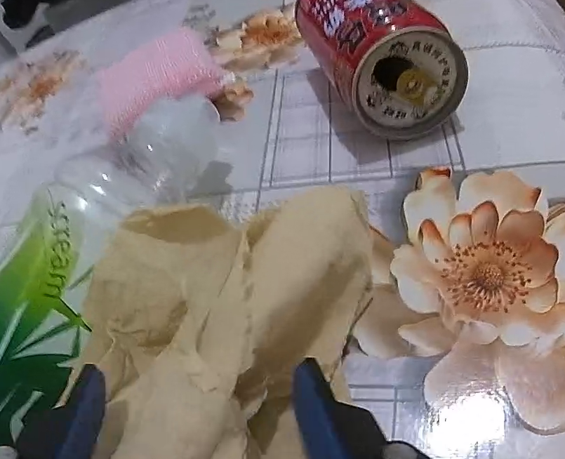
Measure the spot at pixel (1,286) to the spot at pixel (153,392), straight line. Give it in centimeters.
Somewhere around 7.4 centimeters.

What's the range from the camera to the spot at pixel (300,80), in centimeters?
Around 26.2 centimeters.

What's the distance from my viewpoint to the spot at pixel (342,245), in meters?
0.136 meters or so.

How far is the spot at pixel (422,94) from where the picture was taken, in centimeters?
The camera is 18.7 centimeters from the spot at pixel (422,94).

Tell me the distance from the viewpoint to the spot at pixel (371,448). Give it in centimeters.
Somewhere near 8.0 centimeters.

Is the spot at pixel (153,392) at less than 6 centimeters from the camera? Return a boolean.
False

